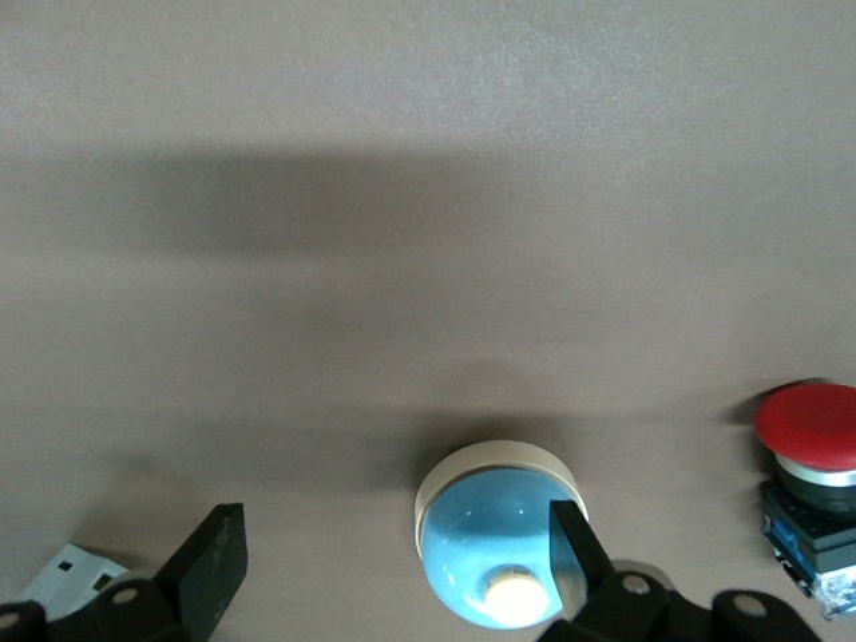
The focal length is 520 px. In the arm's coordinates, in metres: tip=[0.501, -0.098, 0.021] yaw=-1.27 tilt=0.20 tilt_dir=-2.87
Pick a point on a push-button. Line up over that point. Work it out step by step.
Push-button: at (809, 425)
Spot straight below the gripper: (400, 467)
Gap right in the image ≈ 0.127 m
Gap up in the image ≈ 0.027 m
Image right, in the arm's axes = (cos(yaw), sin(yaw)) = (cos(-1.27), sin(-1.27)) = (0.296, -0.955)
Image up, in the arm's axes = (-sin(yaw), cos(yaw)) = (0.955, 0.296)
Move = gap right × image right + gap up × image up = 0.127 × (0.296, -0.955) + 0.027 × (0.955, 0.296) = (0.063, -0.113) m
Goal = tip + move = (0.501, -0.098) + (0.063, -0.113) = (0.564, -0.211) m
Distance to move = √(0.063² + (-0.113)²) = 0.129 m
Lined up already (within 0.02 m)? 0.129 ≥ 0.02, so no
